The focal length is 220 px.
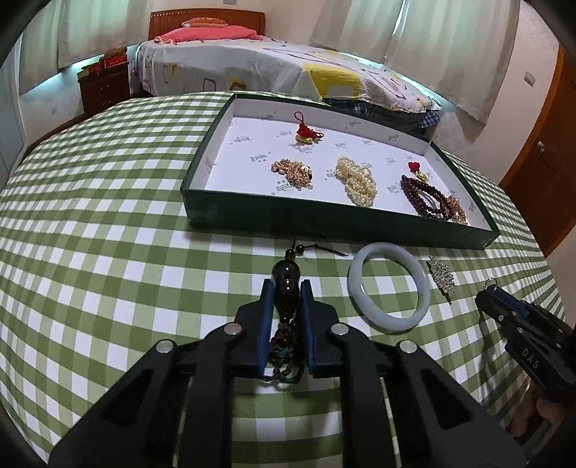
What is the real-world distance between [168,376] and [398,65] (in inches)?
75.65

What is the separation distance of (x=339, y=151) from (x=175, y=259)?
219 mm

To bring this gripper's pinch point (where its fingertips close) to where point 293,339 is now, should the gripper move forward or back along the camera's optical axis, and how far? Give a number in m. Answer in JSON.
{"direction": "back", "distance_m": 0.026}

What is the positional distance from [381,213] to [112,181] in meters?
0.23

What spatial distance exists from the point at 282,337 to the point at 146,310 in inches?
3.15

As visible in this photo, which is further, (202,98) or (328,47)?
(328,47)

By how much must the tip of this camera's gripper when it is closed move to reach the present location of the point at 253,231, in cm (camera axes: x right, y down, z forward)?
(-2.3, -3.6, 2.1)

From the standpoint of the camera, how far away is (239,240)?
148 millimetres

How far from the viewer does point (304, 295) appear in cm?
10.4

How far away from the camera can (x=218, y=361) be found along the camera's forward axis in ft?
0.20

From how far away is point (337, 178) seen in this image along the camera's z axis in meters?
0.21

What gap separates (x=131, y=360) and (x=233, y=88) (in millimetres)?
677

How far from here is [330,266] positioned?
0.15 metres

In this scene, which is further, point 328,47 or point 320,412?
point 328,47

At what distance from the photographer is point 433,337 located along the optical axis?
122 millimetres

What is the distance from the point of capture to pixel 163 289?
11.5 cm

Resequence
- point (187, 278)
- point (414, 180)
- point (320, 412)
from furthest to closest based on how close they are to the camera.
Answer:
point (414, 180) > point (187, 278) > point (320, 412)

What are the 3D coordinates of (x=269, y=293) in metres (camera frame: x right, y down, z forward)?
(-0.009, 0.030, 0.105)

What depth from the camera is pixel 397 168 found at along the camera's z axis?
262 mm

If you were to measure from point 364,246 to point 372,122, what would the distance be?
225 millimetres

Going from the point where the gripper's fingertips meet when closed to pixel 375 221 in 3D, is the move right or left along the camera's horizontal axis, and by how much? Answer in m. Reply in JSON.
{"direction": "right", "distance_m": 0.062}

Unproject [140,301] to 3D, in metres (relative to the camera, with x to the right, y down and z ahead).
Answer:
(-0.087, 0.041, 0.106)

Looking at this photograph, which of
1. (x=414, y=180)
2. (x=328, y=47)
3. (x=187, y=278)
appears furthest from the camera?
(x=328, y=47)

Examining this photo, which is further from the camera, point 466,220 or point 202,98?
point 202,98

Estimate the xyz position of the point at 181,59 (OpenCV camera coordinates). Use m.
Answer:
(-0.470, -0.771, 0.676)

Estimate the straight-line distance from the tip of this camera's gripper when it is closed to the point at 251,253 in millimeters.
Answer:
33

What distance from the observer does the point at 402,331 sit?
124 mm
